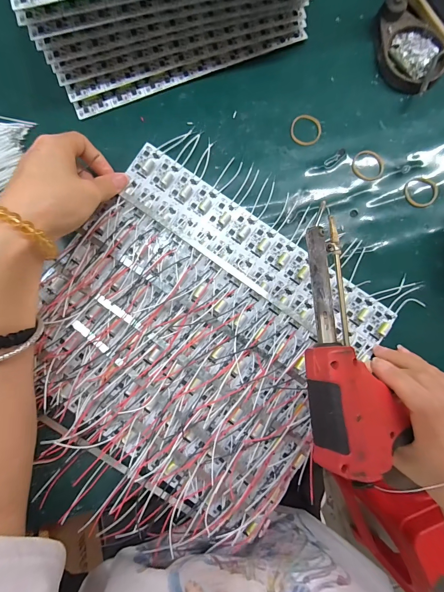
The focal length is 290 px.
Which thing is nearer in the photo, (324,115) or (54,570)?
(54,570)

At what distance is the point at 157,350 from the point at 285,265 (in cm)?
14.3

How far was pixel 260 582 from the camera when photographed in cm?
19.9

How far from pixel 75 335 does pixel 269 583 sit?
0.241m

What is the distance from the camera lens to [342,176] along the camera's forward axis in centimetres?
28.3

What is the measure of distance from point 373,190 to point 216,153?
160 mm

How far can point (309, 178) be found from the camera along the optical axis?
28.5 centimetres

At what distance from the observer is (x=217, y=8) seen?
0.254 metres

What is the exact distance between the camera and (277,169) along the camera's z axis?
0.283 metres

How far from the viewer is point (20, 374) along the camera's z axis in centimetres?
21.7

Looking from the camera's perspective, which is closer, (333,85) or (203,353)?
(203,353)

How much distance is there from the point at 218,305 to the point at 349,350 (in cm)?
11.7

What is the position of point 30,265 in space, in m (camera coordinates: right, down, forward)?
(-0.136, -0.022, 0.205)

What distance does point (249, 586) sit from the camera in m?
0.196

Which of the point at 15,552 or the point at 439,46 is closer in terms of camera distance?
the point at 15,552

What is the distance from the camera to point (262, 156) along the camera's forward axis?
28.7 centimetres

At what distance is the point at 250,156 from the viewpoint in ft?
0.940

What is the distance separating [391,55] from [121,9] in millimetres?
259

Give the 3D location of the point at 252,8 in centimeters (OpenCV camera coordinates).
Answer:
(2.8, -26.3, 26.3)

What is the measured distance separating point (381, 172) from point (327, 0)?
20.0cm

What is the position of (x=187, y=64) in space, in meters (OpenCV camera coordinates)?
(-0.035, -0.233, 0.289)
